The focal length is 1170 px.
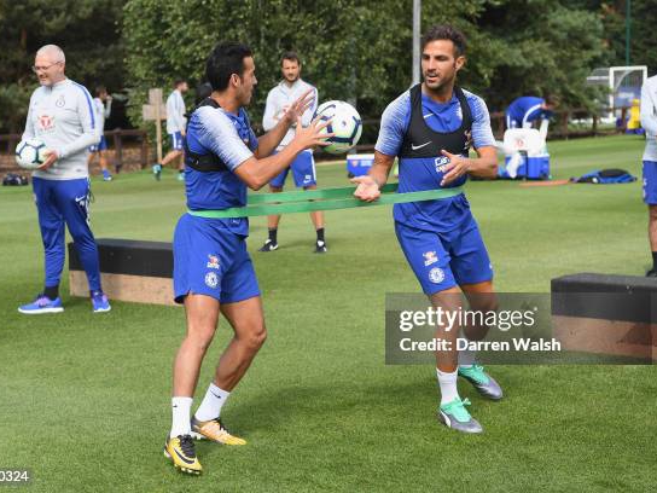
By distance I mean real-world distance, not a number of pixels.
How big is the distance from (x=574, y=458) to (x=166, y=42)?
28888 mm

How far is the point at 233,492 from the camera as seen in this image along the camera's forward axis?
5293 mm

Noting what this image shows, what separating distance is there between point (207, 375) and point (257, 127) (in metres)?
25.8

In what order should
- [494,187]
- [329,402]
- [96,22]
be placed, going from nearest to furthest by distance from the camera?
[329,402]
[494,187]
[96,22]

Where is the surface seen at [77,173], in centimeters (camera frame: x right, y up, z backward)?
(-212, 62, -986)

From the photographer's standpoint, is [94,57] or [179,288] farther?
[94,57]

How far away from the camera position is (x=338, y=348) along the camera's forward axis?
823 centimetres

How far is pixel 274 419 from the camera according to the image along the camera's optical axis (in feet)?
21.2

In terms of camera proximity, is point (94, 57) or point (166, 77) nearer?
point (166, 77)

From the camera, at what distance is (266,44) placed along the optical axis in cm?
3199

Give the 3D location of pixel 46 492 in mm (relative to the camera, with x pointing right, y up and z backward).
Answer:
(-1294, -1128, -5349)

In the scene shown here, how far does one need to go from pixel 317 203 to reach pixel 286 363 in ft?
5.82

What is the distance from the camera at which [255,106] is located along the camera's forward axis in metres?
33.5

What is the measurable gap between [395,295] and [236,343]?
4310 millimetres

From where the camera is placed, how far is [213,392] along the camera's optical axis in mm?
6148

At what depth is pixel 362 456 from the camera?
578 centimetres

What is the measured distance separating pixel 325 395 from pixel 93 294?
3620mm

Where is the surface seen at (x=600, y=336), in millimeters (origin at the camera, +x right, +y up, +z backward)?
(1771, -585, -7609)

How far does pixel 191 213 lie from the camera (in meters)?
5.94

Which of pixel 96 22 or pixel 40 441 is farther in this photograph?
pixel 96 22

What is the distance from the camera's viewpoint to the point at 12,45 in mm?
41689

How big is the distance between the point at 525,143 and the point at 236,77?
17434mm

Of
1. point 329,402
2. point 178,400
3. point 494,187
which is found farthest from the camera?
point 494,187
